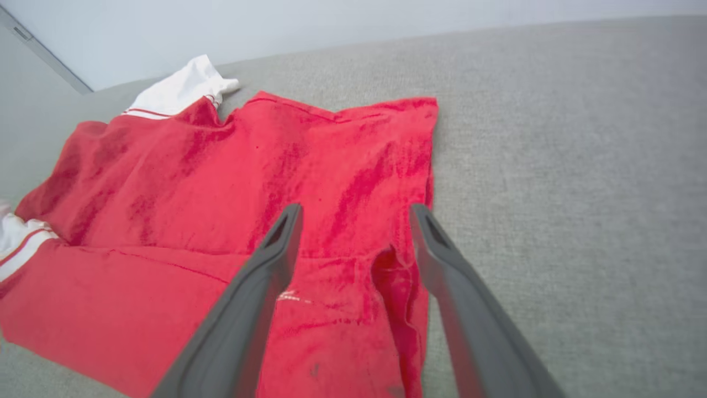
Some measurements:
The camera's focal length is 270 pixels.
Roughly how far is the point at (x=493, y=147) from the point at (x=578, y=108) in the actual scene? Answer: Around 7.7 cm.
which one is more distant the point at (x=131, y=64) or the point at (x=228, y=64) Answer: The point at (x=131, y=64).
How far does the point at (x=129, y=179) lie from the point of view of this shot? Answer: Around 22.6 cm.
